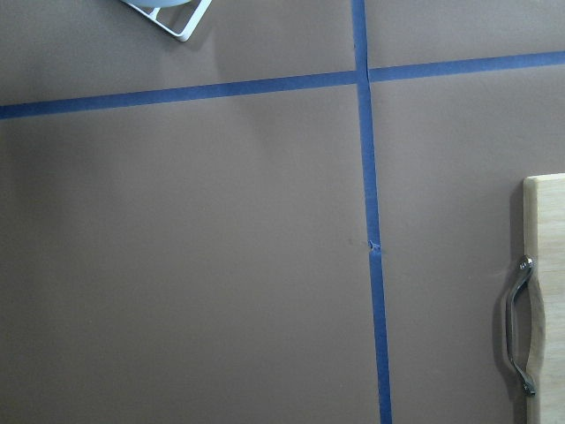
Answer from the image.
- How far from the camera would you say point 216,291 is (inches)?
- ~13.1 inches
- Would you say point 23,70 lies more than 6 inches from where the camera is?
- Yes
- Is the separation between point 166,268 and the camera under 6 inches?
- No
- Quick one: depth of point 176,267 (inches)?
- ~13.0 inches
